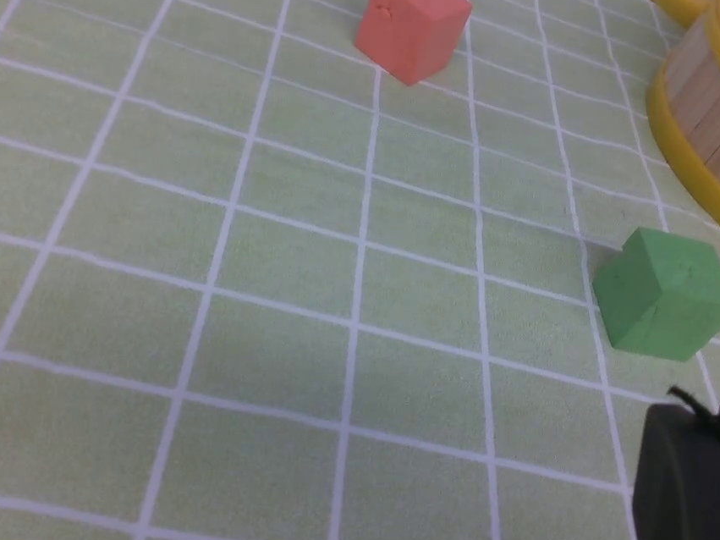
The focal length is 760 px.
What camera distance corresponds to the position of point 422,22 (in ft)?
1.101

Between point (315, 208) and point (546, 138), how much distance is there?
145mm

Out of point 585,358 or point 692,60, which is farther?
point 692,60

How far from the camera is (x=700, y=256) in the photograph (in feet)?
0.938

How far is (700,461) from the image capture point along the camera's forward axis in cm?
9.1

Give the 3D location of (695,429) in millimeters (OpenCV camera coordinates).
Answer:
(45, 21, 100)

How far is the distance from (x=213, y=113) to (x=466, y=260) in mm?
112

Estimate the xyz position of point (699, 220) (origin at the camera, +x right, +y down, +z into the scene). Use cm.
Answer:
(16.5, -2.4, 36.4)

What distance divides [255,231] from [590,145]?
0.642ft

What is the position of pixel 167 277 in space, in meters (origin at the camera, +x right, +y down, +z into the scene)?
(-0.060, 0.002, 0.241)

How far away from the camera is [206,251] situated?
0.253 m

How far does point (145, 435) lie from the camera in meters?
0.206

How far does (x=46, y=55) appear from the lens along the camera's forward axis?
0.948ft

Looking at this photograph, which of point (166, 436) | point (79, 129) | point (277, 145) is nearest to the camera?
point (166, 436)

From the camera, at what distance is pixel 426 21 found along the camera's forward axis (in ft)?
1.095

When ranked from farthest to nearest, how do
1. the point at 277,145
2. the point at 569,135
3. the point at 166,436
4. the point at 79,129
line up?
the point at 569,135
the point at 277,145
the point at 79,129
the point at 166,436

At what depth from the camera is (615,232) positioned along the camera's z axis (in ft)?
1.102

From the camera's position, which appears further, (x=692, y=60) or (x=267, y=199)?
(x=692, y=60)

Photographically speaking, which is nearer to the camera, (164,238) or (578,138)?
(164,238)

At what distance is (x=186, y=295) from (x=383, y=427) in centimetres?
7.3

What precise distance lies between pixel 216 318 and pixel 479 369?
0.291ft

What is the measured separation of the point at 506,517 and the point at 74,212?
0.532 feet

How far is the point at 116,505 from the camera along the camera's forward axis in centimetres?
19.2
